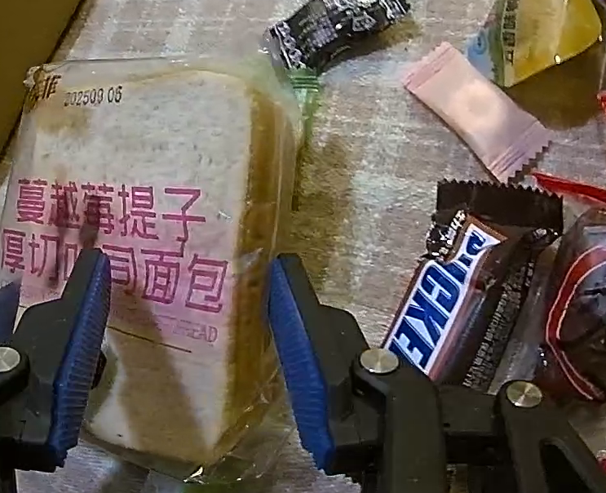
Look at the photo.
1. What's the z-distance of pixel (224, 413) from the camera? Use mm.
Roughly 112 millimetres.
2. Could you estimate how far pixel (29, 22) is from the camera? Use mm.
Its depth is about 200 millimetres.
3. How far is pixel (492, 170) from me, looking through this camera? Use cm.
About 13.4 centimetres.
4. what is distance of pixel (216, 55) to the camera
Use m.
Approximately 0.184 metres.
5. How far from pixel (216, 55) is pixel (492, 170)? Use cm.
Around 11.5 centimetres.
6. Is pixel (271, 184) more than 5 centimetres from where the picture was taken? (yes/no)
Yes
